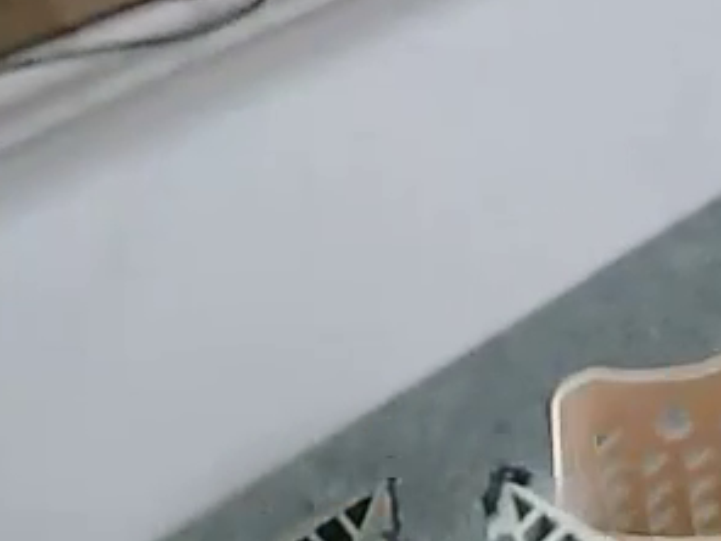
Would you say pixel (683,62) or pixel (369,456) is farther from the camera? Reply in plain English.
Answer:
Looks like pixel (683,62).
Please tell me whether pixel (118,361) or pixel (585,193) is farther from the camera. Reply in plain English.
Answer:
Pixel (585,193) is the more distant one.
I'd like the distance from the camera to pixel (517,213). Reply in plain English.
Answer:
About 65.3 cm.
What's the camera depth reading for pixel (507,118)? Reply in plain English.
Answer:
Depth: 61.2 cm.
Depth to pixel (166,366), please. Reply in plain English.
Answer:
Somewhere near 57.8 cm.
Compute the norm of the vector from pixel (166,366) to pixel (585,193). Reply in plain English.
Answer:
Around 27.3 cm.
